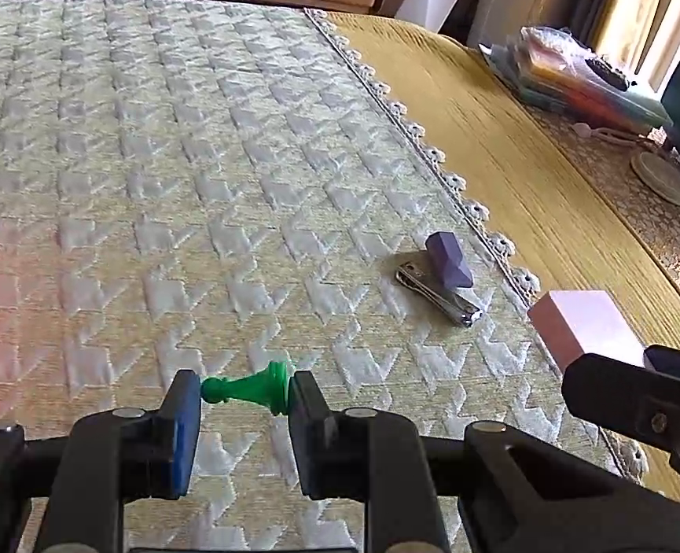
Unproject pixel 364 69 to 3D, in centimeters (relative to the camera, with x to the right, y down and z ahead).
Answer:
(2.7, -19.7, 54.3)

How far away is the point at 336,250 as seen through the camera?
0.35 meters

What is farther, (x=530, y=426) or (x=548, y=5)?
(x=548, y=5)

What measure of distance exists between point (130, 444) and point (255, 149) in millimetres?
332

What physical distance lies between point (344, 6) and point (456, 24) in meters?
0.49

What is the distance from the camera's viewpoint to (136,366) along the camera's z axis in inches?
10.05

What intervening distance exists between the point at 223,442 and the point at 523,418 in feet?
0.52

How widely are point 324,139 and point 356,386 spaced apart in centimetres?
21.8

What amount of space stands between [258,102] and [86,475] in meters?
0.41

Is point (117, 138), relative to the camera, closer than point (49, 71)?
Yes

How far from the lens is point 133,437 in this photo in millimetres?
91

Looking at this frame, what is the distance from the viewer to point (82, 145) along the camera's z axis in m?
0.35

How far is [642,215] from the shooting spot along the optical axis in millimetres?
516

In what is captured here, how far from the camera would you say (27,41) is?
0.43 metres

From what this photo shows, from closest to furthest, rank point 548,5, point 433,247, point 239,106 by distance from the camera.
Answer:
1. point 433,247
2. point 239,106
3. point 548,5

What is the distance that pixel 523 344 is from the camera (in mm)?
338

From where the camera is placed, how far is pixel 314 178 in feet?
1.30

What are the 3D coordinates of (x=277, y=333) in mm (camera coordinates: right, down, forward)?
(-31, 28, 293)

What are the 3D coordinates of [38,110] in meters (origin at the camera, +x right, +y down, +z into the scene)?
(-0.213, -0.119, 0.370)

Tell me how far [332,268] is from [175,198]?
104 millimetres

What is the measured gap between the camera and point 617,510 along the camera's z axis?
0.07 m

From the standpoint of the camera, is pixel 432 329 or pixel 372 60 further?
pixel 372 60

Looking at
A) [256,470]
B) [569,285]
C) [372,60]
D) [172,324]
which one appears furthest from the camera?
[372,60]
